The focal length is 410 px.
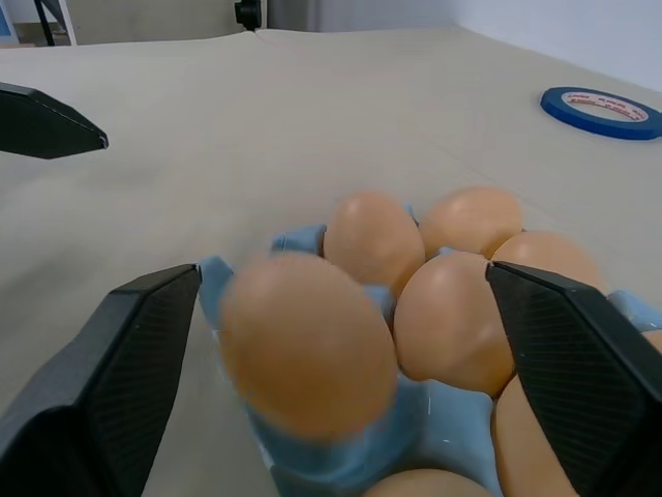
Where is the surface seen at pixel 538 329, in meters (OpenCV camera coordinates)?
(0.042, 0.016, 0.081)

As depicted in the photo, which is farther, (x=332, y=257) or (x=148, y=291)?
(x=332, y=257)

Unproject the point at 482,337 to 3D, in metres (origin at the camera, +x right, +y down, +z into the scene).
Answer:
(0.044, 0.025, 0.115)

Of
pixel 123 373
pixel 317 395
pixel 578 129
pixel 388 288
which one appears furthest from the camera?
pixel 578 129

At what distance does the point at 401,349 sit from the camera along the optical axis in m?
0.126

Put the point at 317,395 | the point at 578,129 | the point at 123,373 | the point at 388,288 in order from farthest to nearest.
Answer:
the point at 578,129, the point at 388,288, the point at 317,395, the point at 123,373

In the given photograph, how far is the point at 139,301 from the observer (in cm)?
7.1

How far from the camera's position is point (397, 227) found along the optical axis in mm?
158

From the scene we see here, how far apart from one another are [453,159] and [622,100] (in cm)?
28.0

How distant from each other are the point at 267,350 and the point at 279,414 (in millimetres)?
16

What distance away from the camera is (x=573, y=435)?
0.069m

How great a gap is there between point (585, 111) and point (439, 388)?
458mm

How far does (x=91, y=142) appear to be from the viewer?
0.542 ft

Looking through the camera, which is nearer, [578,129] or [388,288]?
[388,288]

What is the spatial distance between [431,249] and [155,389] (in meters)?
0.132

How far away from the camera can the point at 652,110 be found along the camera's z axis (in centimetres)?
43.7

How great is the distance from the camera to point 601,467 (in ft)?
0.206

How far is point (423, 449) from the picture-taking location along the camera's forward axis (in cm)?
10.5

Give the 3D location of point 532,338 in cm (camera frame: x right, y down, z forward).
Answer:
(4.2, 1.8, 8.3)

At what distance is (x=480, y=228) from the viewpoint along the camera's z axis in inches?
6.65

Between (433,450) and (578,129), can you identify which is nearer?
(433,450)

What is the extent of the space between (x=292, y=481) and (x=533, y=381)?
0.205 feet

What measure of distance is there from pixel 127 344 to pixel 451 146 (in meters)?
0.325
